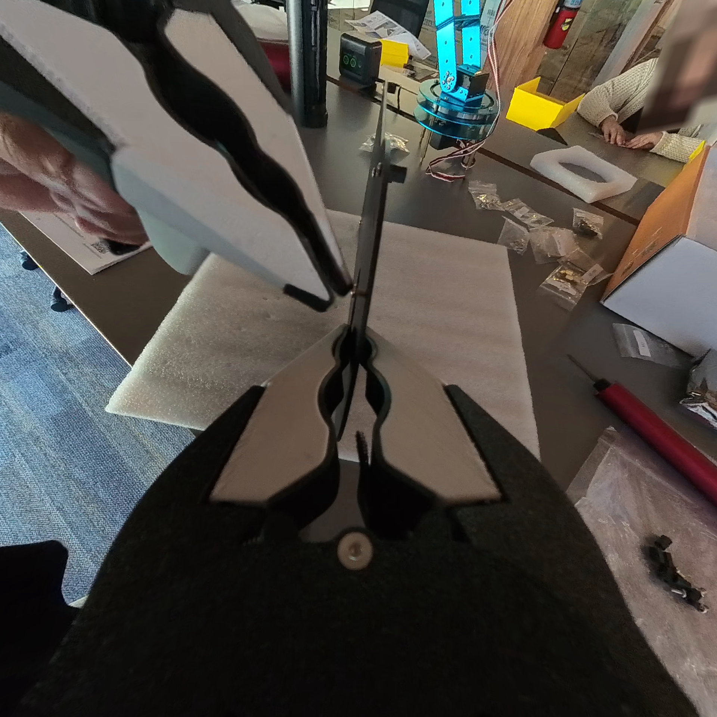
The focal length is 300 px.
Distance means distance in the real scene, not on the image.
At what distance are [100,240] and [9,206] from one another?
0.180 m

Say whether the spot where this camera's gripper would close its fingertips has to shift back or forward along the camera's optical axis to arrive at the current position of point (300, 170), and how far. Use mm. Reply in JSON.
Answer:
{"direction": "back", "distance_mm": 52}

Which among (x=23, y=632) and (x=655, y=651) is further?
(x=23, y=632)

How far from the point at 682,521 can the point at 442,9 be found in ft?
1.861

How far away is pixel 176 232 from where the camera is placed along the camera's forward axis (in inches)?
4.12

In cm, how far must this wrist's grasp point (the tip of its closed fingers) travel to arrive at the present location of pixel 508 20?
280.8

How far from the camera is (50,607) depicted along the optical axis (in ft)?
0.799

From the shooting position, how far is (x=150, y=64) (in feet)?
0.329

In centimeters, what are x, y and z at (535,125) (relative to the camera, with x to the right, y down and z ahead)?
(73.4, -96.6, 124.6)

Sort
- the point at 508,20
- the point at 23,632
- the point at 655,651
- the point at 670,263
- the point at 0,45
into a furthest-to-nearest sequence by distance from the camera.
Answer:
the point at 508,20 → the point at 670,263 → the point at 23,632 → the point at 655,651 → the point at 0,45

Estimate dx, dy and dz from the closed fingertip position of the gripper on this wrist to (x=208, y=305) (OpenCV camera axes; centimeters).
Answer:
(-13.1, -3.1, 11.1)

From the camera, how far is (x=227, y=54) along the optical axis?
0.329 feet

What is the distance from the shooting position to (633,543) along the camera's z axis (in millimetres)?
200

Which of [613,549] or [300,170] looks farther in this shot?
[613,549]

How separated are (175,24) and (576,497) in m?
0.315

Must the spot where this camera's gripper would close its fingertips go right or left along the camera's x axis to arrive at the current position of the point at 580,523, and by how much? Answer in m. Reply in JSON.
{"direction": "right", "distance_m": 0.044}

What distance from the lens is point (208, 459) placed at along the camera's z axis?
7.2 centimetres

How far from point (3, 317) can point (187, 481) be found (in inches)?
85.06

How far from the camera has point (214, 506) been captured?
0.205 ft

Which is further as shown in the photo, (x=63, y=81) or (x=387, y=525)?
(x=387, y=525)

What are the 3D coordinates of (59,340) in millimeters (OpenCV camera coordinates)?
(-1401, -87, 1410)

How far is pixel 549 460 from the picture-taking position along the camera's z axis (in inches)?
8.87

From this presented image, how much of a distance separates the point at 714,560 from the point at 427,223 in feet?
1.243

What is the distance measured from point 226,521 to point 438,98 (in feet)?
1.726

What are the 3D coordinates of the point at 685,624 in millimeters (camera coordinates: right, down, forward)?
(194, 158, 179)

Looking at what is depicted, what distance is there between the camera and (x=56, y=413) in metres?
1.237

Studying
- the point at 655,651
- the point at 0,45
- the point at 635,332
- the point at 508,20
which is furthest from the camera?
the point at 508,20
